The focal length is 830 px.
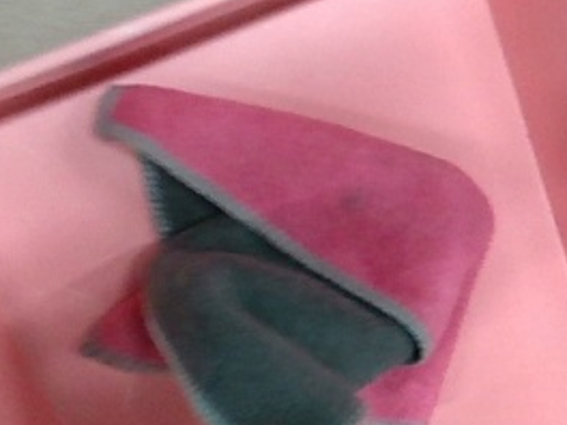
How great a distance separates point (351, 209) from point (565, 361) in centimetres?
13.4

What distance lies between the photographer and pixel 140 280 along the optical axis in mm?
323

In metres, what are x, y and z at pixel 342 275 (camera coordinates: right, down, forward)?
(0.022, 0.023, 0.301)

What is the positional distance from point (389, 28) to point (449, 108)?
4.1cm

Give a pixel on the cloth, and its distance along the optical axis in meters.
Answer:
(312,222), 0.311 meters

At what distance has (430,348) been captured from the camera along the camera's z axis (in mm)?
303

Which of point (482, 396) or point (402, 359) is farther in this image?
point (482, 396)

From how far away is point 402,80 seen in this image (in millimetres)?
331

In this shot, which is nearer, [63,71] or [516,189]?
[63,71]

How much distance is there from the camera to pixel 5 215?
0.32 metres

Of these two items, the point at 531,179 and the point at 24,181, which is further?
the point at 531,179

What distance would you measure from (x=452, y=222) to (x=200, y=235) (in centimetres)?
9.6

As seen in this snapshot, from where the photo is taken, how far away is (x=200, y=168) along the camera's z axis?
30.6 centimetres

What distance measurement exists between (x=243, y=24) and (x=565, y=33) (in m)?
0.12

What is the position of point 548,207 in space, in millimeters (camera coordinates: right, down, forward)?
(115, -2, 351)

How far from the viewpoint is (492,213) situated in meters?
0.34

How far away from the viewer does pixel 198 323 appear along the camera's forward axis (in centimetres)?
26.8

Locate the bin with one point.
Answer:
[187, 26]

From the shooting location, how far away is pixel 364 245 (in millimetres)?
309
